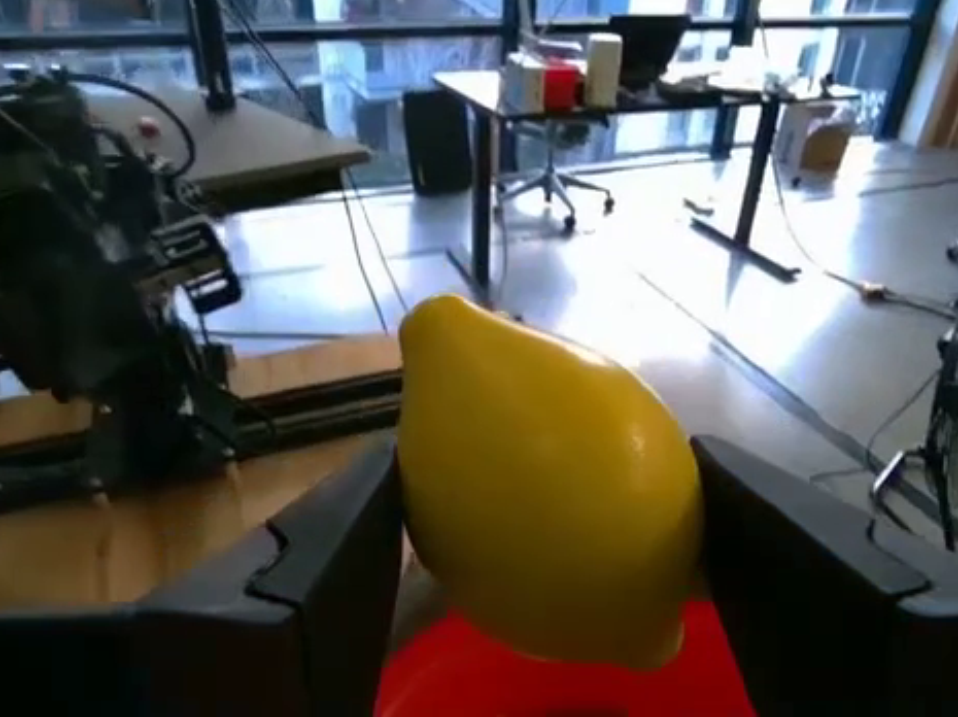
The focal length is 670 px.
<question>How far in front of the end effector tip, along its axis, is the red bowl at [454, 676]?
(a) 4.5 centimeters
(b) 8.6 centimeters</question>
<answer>(b)</answer>
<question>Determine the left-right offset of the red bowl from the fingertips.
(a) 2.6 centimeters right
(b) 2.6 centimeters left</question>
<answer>(b)</answer>
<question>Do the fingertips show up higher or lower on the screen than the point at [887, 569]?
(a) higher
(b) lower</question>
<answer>(a)</answer>
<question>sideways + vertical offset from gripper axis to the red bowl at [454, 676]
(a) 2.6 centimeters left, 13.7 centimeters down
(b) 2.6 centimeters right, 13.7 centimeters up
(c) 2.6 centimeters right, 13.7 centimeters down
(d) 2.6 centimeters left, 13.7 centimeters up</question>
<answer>(a)</answer>
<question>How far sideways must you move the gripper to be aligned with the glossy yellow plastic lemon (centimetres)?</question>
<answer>0.3 centimeters left</answer>
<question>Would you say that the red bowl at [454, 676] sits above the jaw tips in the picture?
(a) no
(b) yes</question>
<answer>(a)</answer>
